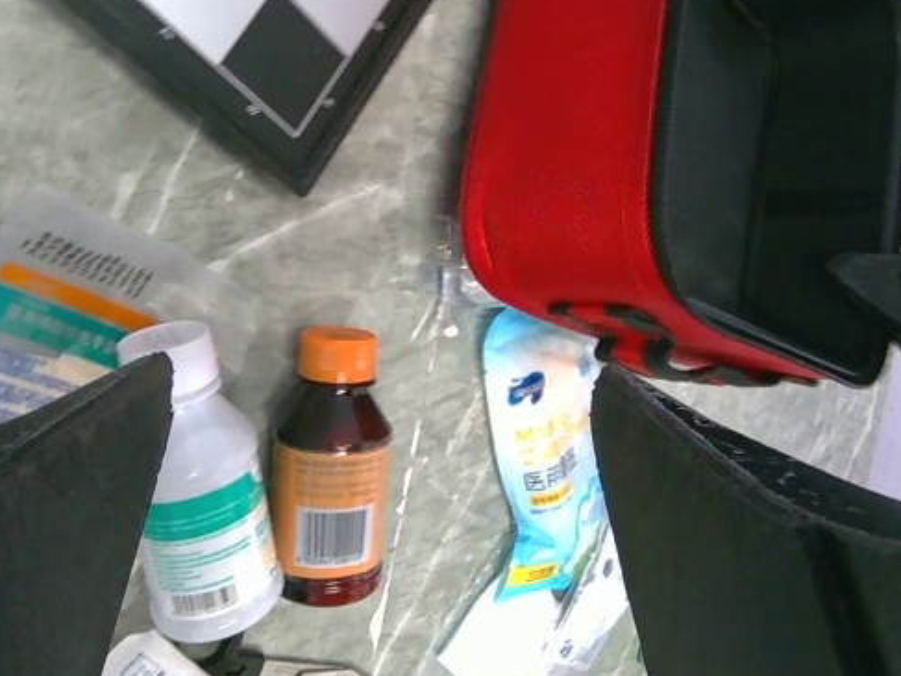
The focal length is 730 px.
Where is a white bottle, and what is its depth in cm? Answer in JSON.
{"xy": [211, 569], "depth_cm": 23.0}
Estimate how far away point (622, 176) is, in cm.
24.0
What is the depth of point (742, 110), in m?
0.430
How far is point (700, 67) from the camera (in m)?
0.401
